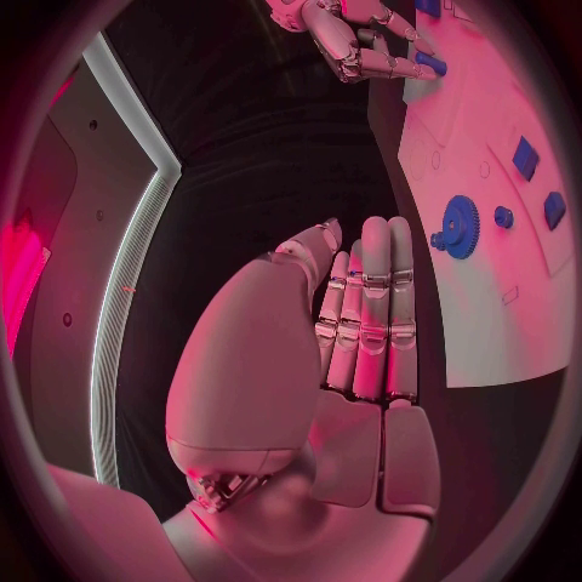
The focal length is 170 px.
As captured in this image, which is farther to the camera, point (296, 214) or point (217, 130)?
point (217, 130)

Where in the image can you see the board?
(485,315)

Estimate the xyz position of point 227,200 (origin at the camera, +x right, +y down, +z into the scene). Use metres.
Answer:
(-0.412, -0.457, 0.929)

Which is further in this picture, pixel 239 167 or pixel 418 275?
pixel 239 167

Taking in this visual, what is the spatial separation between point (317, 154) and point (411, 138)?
2.451ft

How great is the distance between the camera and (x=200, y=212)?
977mm

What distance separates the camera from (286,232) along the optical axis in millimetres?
743

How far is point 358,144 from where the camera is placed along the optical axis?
0.780 meters

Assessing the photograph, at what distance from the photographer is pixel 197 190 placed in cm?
108.1

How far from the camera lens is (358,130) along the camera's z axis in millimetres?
803

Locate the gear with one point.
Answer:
[458, 226]

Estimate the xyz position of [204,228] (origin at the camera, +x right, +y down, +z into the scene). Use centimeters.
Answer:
(-55.2, -31.5, 91.4)

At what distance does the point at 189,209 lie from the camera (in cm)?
103.8

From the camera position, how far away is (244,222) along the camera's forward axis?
0.832m

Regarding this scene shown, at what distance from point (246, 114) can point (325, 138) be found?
0.678 metres

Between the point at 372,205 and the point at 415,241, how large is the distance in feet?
1.539

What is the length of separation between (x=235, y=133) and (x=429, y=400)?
5.370ft

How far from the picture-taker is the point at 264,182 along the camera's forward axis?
88.0 cm

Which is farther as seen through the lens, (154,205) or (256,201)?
(154,205)
